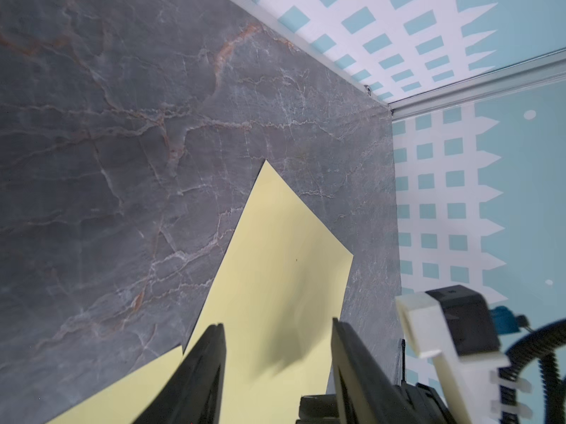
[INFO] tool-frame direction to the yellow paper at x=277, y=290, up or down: down
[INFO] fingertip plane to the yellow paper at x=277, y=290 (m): 0.092
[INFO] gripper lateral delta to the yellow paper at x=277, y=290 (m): 0.002 to the right
